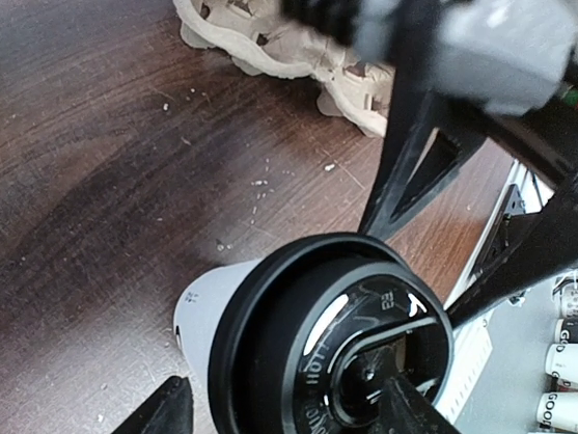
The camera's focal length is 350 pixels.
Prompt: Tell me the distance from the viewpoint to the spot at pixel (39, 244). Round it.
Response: Approximately 15 cm.

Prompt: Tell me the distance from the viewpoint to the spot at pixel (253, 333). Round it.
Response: Approximately 9 cm.

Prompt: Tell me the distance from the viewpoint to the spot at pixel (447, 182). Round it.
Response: Approximately 15 cm.

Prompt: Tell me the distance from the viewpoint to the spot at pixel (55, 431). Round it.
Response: Approximately 13 cm.

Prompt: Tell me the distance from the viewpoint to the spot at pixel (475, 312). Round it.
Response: Approximately 10 cm.

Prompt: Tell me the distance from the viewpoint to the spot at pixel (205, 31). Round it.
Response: Approximately 16 cm.

